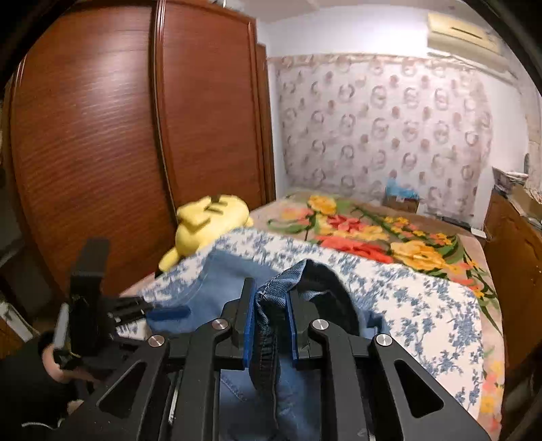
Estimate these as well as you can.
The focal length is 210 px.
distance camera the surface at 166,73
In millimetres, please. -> 676
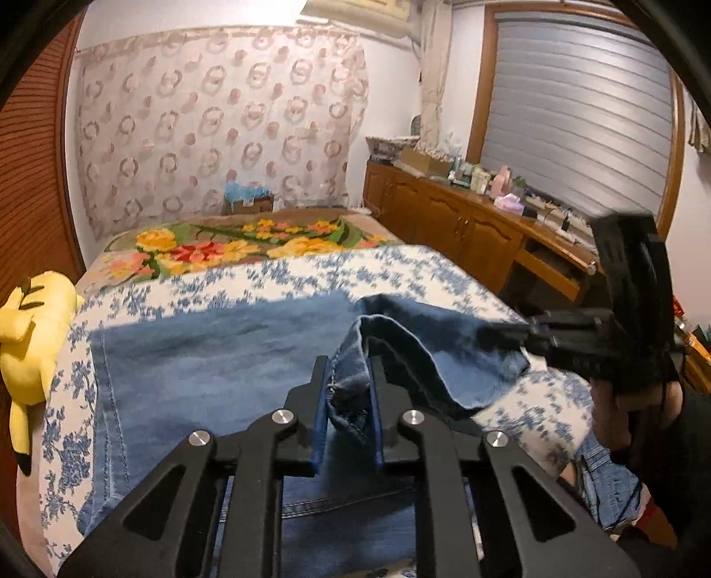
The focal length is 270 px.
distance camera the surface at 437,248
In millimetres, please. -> 1668
